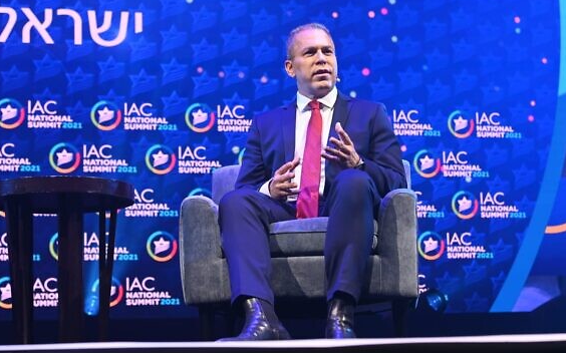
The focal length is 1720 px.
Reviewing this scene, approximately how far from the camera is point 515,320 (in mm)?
8750

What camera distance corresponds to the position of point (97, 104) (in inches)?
332

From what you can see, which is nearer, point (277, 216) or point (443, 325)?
point (277, 216)

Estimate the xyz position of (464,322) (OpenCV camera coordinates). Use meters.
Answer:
(0.91, 0.73, 8.67)

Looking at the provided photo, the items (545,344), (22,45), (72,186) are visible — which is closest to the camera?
(545,344)

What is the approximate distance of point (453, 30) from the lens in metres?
9.10

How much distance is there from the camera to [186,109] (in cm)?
858

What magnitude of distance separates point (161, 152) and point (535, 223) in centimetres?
200

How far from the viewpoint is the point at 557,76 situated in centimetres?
915

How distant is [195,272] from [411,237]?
767 millimetres

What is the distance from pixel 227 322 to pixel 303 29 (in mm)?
1122

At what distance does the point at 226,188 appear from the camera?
704 cm

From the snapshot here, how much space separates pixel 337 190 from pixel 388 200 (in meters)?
0.43

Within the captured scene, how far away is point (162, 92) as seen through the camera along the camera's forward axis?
8567mm

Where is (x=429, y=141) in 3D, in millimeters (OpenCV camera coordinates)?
(749, -178, 8846)

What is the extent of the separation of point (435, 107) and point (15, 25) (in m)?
2.19

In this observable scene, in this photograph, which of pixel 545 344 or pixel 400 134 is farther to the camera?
pixel 400 134

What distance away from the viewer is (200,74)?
8.67 metres

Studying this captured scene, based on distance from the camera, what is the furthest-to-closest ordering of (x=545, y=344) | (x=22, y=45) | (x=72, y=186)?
(x=22, y=45)
(x=72, y=186)
(x=545, y=344)

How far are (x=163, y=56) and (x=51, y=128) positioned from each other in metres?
0.72

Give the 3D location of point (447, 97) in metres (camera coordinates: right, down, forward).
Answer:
(0.86, -0.41, 8.99)

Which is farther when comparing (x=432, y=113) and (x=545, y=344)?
(x=432, y=113)

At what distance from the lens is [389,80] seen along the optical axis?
8.87m
